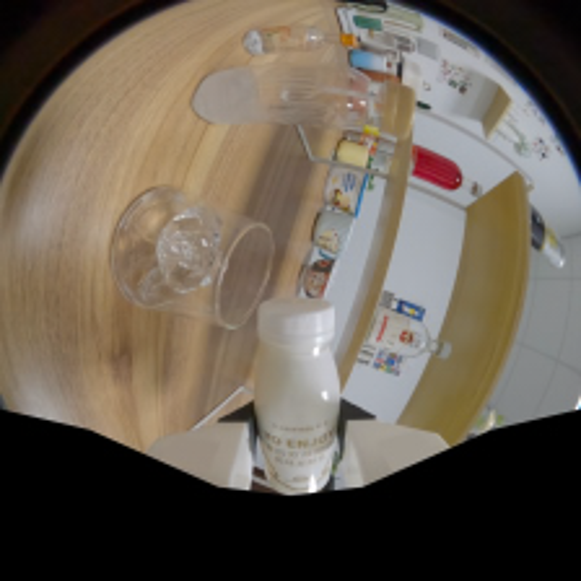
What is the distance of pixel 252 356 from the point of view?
448mm

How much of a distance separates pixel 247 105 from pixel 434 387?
40.0 centimetres

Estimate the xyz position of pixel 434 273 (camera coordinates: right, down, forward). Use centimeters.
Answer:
(131.9, -16.9, 177.6)

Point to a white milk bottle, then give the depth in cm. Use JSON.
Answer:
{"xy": [299, 390], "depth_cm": 9.5}

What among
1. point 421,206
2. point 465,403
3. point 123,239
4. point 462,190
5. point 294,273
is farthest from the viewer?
point 421,206

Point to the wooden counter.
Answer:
(105, 143)

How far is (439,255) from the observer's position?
1.755 m

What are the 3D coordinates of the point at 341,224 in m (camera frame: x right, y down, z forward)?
(0.129, -0.173, 0.553)

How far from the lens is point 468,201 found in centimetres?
128.3

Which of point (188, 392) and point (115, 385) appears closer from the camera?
point (115, 385)

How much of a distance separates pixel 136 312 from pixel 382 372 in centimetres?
216.7

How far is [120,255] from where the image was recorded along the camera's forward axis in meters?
0.101

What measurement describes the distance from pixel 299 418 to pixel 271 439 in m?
0.023

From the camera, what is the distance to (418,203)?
177.5cm

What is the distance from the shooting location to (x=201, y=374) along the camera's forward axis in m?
0.258

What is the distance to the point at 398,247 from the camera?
185.3 cm

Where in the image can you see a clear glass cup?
[195,265]

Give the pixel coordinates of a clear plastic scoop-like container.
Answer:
[278, 94]

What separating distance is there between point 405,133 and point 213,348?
0.295m

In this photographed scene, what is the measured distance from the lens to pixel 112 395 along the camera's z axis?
120mm

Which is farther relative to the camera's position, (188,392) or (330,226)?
(330,226)
